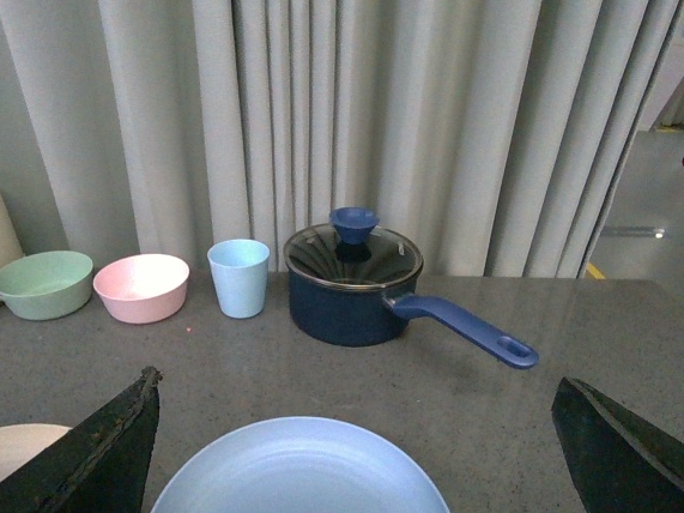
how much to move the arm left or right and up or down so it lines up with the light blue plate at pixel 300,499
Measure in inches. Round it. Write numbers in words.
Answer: left: one inch, down: eleven inches
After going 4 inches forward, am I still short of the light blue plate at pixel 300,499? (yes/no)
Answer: yes
